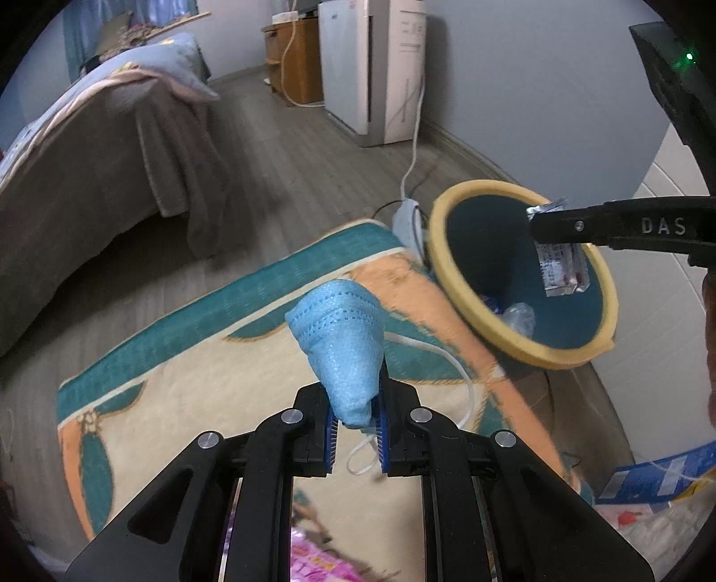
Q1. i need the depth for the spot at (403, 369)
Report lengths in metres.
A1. I'd say 0.221m.

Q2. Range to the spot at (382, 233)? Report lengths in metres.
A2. It's about 0.309m away.

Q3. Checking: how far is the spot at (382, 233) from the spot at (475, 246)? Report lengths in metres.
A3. Looks like 0.176m.

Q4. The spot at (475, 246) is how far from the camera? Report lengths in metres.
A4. Estimated at 0.396m.

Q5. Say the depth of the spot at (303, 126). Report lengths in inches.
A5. Around 39.3in.

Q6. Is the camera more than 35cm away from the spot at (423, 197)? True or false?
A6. True

